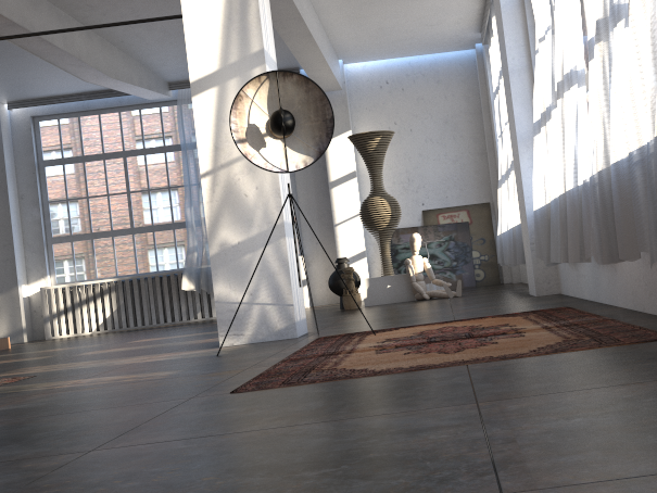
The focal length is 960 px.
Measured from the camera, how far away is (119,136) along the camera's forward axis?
16732 mm

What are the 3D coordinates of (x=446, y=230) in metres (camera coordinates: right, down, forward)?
(1.98, -0.26, 15.99)

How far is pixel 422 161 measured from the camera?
16155 millimetres

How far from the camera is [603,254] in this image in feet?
16.1

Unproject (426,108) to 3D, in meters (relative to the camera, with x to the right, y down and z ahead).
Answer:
(1.65, -2.34, 16.17)

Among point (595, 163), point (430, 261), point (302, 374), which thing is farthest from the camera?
point (430, 261)

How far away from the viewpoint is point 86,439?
123 inches

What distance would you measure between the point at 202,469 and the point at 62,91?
585 inches

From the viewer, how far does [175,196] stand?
16598 millimetres

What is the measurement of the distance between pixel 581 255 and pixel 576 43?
1.43 m

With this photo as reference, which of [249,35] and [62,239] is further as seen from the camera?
[62,239]

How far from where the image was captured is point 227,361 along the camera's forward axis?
5.79 metres

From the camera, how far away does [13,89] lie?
51.8ft

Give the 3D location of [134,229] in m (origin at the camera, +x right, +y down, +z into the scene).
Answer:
(-3.22, -0.28, 16.66)

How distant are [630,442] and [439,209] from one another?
14.3 m

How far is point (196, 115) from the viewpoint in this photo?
7.47 meters

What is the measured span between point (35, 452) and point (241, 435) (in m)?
0.67

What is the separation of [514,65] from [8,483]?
7627mm

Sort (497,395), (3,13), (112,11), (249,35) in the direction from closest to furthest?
1. (497,395)
2. (249,35)
3. (3,13)
4. (112,11)

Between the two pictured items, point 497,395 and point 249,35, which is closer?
point 497,395

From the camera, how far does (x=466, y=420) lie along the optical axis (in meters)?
2.43

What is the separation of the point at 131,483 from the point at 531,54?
304 inches

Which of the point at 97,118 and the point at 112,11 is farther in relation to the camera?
the point at 97,118
